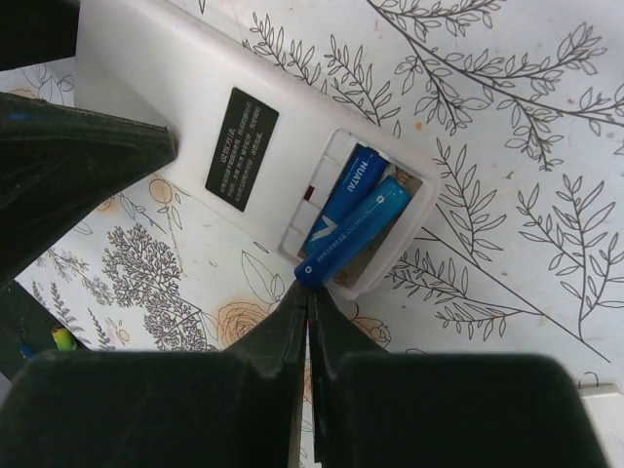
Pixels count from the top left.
lens-to-black label distance: 12 centimeters
the blue battery at <388, 199> max extent: 4 centimeters
the blue battery at <388, 199> depth estimate: 11 centimeters
